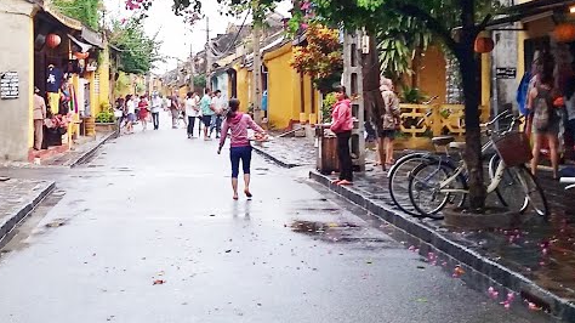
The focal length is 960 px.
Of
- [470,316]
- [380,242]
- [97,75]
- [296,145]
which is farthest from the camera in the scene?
[97,75]

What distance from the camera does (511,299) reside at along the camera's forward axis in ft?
27.2

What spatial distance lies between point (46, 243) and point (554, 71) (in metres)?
11.9

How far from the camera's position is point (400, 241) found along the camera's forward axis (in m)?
11.6

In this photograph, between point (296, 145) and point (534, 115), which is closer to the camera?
point (534, 115)

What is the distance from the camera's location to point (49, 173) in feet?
65.6

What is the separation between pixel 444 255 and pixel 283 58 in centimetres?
3767

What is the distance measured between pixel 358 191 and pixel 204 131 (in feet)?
78.6

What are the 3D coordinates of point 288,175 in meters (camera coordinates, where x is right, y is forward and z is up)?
(0.00, 20.77, -0.29)

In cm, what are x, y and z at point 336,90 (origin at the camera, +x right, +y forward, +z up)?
(113, 2268, 166)

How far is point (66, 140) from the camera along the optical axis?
95.7 feet

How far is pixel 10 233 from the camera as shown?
38.4 ft

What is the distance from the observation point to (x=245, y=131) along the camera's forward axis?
1548cm

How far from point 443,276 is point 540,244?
1491mm

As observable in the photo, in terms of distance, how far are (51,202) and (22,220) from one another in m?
2.30

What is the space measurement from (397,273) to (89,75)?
113ft

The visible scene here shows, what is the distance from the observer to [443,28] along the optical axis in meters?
12.0

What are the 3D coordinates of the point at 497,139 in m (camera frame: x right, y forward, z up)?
(2.52, 12.00, 0.28)

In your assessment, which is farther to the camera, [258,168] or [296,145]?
[296,145]

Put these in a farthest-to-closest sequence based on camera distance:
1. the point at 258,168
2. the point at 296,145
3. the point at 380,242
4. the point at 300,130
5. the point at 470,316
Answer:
the point at 300,130 → the point at 296,145 → the point at 258,168 → the point at 380,242 → the point at 470,316

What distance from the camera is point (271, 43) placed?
47557 mm

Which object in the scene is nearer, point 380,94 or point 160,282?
point 160,282

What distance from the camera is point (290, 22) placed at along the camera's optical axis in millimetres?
10782
